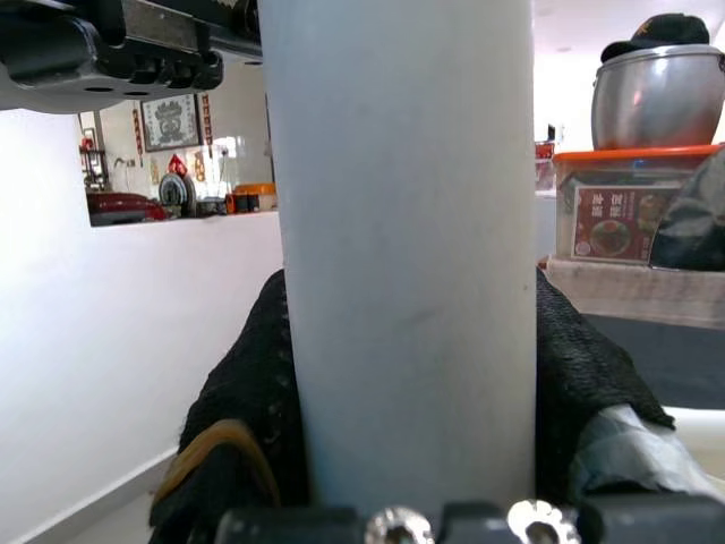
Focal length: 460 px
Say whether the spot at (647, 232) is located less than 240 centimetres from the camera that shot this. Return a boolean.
True

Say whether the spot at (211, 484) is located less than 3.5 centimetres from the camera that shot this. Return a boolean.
False

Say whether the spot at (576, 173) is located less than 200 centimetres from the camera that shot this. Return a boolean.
True

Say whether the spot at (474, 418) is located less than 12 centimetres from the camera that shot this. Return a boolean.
True

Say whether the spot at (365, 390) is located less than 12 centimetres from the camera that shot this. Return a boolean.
True

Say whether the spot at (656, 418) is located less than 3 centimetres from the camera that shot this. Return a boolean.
False

